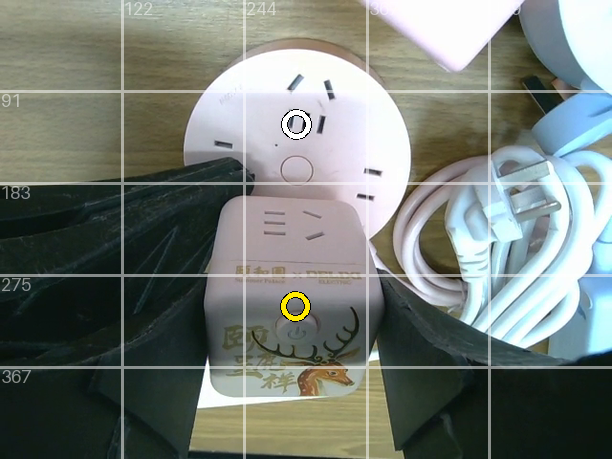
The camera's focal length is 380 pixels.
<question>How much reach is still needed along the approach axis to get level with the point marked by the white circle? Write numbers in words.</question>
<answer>five centimetres</answer>
